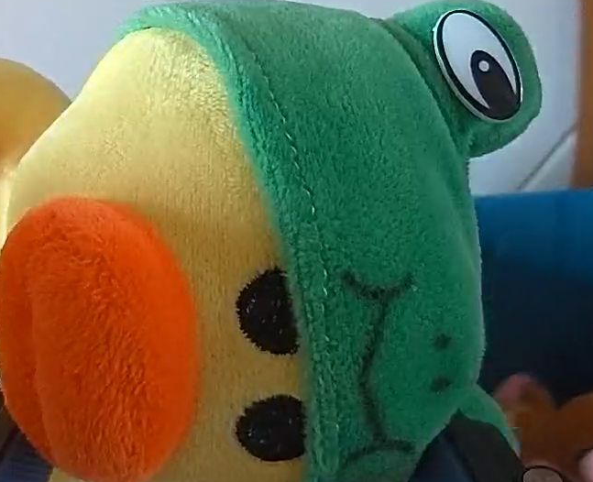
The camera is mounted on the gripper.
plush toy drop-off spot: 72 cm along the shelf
(1) Say the depth of the green frog hood located at <355, 234>. I need it in centimetres. Return JSON.
Solution: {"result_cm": 7.9}
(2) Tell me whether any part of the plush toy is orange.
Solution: Yes, part of it is orange.
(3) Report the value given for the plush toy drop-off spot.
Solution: The drop-off spot is given as 72 cm along the shelf.
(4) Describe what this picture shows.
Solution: A yellow plush duck with an orange bill and a green frog hood is seen close up and turned sideways, with a blue object and a pale wall behind it.
(5) What's the 3D distance point <306, 247> to point <291, 263>, in centimetres? Return JSON.
Solution: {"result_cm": 0.3}
(6) Is point <291, 263> at less than 19 cm from the camera? Return JSON.
Solution: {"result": true}
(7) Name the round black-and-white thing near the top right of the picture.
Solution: It is a cartoon-style eye on the toy's hood.
(8) How far off is point <149, 141> from whoever took this picture, in centimetres? Return JSON.
Solution: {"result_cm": 8.1}
